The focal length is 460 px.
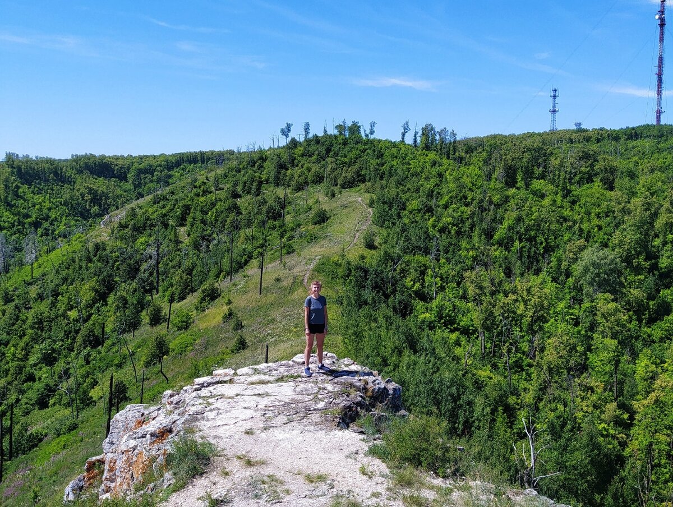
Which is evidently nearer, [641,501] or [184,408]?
[184,408]

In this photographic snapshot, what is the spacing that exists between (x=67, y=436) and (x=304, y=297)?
35716 millimetres

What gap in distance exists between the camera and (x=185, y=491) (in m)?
10.1

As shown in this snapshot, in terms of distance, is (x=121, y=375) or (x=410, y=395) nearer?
(x=410, y=395)

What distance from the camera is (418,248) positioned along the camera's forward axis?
70.5m

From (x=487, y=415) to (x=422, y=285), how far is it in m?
26.3

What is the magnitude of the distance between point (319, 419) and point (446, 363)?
32818mm

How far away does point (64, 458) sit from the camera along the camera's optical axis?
4659cm

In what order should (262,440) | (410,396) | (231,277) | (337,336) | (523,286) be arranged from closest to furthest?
(262,440), (410,396), (337,336), (523,286), (231,277)

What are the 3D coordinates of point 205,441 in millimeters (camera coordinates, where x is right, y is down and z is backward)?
(-3373, 4832, -11836)

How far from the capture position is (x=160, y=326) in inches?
2955

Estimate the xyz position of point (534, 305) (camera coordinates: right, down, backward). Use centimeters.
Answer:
(2328, 609, -5397)

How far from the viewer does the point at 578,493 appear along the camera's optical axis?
39781mm

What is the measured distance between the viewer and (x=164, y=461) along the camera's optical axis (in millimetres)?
11328

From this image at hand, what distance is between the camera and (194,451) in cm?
1100

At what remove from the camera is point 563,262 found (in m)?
77.1

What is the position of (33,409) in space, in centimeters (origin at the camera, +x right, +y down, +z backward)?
(-5111, 2629, -7762)

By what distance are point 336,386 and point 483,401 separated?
31.0 m

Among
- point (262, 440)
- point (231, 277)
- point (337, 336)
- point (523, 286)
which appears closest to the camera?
point (262, 440)

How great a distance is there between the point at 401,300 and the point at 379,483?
4795cm

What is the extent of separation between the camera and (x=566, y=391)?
163 ft

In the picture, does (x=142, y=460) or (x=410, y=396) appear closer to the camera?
(x=142, y=460)

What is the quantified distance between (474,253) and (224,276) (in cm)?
4153
